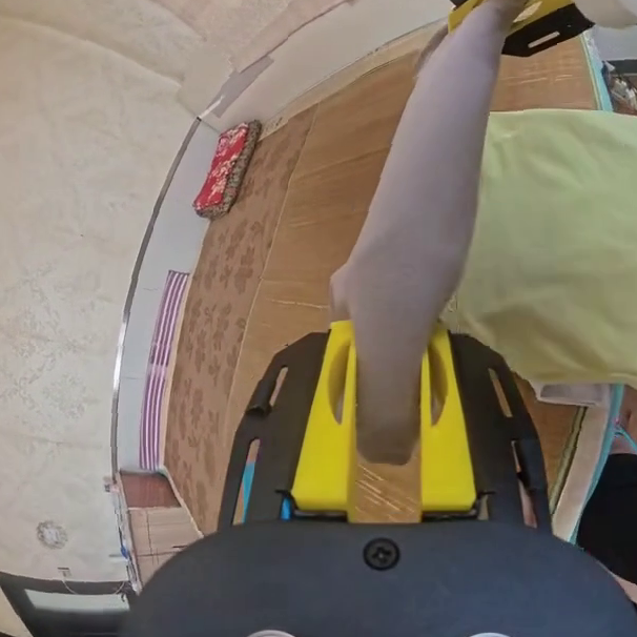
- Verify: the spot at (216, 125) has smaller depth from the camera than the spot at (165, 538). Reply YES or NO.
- NO.
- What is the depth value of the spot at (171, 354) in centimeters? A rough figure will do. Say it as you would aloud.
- One hundred eighty-eight centimetres.
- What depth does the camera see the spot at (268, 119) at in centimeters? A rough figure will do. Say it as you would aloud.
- One hundred sixty-one centimetres.
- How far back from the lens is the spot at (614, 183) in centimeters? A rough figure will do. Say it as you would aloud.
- Nineteen centimetres.
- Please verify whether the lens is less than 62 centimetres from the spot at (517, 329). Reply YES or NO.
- YES.
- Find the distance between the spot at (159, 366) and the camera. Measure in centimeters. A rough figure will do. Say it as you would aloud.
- One hundred eighty-five centimetres.
